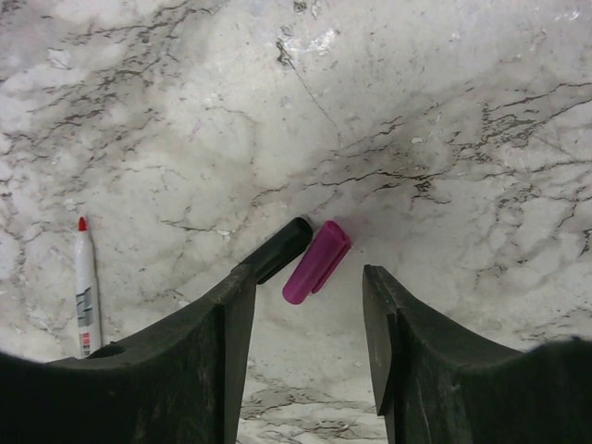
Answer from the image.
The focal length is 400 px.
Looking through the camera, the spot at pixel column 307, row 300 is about 186 mm away.
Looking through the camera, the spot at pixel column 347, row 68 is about 142 mm away.
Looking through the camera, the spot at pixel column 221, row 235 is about 186 mm away.
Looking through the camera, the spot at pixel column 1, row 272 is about 240 mm away.
